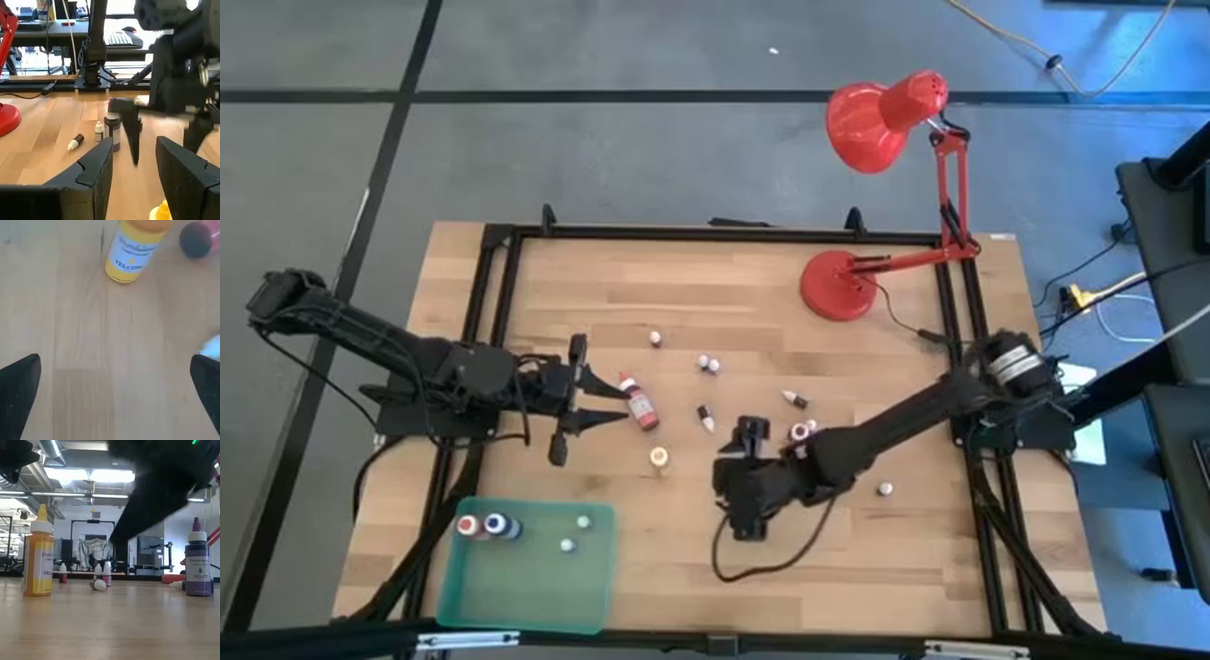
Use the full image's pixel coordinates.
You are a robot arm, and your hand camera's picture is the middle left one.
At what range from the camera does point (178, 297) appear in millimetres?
209

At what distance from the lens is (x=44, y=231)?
0.198 m

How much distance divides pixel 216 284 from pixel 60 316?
15.8 cm

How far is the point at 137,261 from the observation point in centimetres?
16.7

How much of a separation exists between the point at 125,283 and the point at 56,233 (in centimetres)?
8.1

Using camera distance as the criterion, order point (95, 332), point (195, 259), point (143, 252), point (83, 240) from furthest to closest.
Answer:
point (195, 259)
point (83, 240)
point (95, 332)
point (143, 252)

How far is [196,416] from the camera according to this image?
180 mm

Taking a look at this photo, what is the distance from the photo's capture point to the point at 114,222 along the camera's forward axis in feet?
0.715

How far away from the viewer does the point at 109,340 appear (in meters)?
0.182

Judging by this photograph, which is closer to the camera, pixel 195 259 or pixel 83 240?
pixel 83 240

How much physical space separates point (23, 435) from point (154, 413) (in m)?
0.101

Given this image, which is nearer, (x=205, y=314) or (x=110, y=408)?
(x=110, y=408)

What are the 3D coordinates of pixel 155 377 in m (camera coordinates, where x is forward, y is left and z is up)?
(0.182, -0.037, -0.039)

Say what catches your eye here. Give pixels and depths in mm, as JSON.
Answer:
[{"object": "yellow food coloring bottle", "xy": [138, 246], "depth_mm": 151}]

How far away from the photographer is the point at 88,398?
0.541ft

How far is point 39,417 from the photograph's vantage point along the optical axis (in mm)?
153

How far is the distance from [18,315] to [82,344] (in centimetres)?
5.8

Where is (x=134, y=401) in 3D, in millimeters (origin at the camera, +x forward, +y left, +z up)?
(172, -19, -57)
